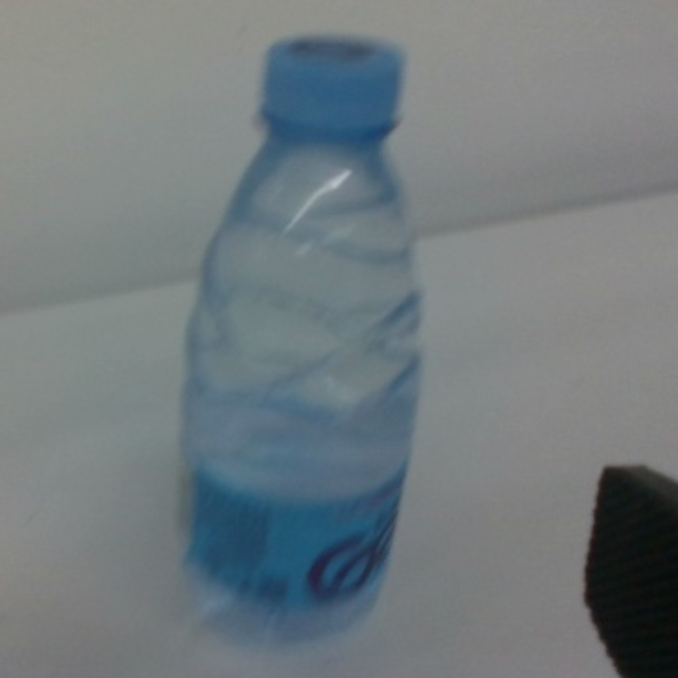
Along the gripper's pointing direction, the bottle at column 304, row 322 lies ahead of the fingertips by 0.094 meters.
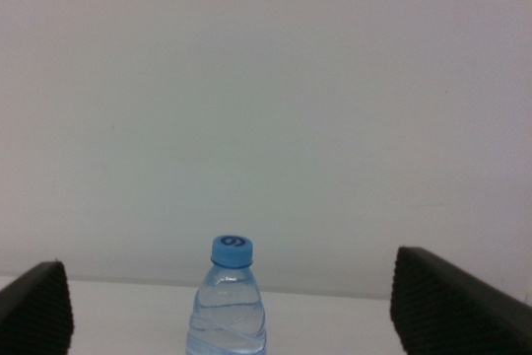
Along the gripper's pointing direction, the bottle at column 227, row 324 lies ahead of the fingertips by 0.181 meters.
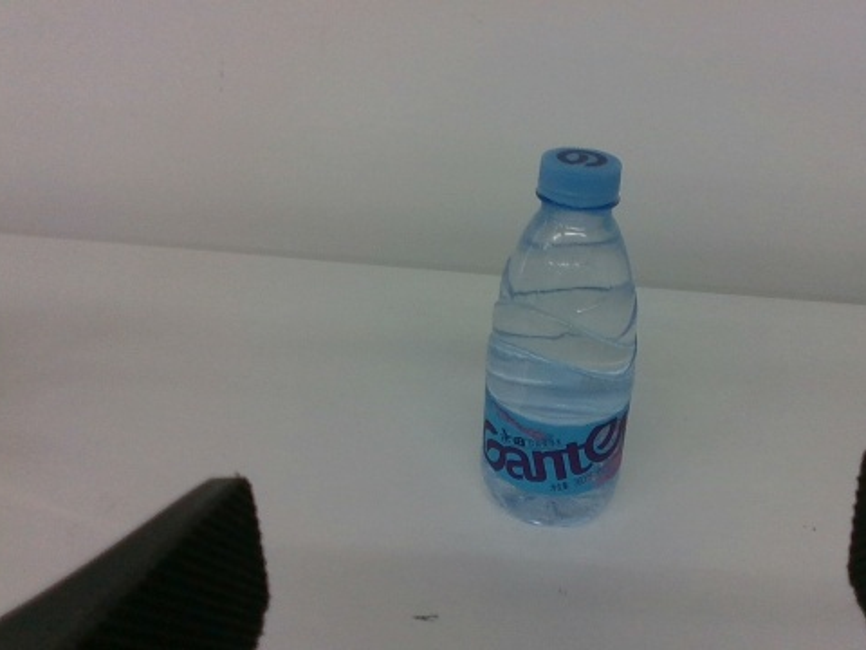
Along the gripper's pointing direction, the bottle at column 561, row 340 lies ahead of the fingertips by 0.207 meters.
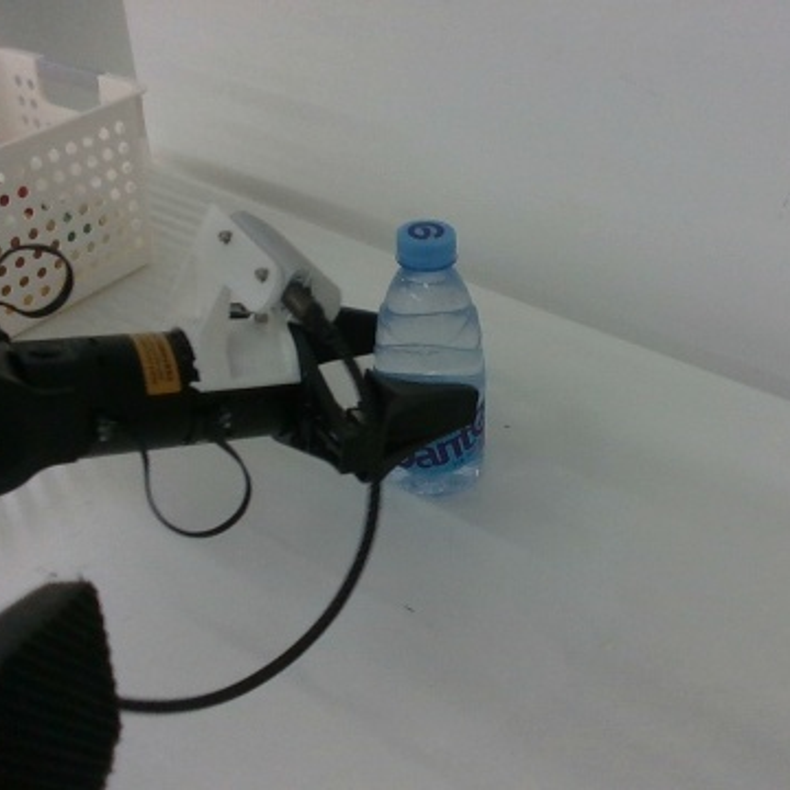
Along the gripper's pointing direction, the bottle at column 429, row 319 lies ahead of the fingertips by 0.417 meters.
